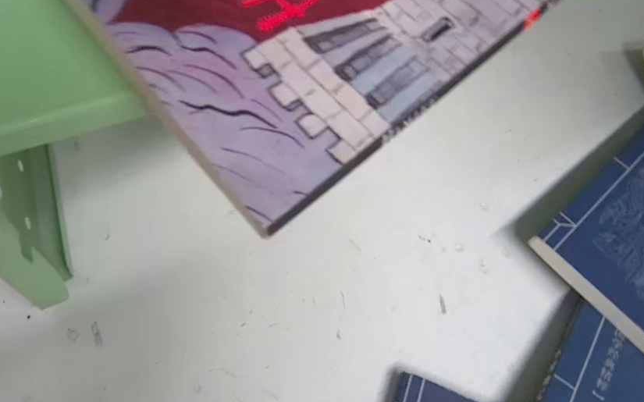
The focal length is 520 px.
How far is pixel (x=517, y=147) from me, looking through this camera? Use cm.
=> Its depth is about 29.6 centimetres.
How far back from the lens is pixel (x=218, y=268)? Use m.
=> 0.249 metres or so.
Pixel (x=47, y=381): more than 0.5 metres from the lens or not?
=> No.
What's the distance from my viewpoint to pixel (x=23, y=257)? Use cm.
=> It's 17.8 centimetres away.
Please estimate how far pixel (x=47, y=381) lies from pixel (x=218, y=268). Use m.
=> Approximately 0.085 metres.
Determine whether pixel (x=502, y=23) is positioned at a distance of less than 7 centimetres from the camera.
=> No.
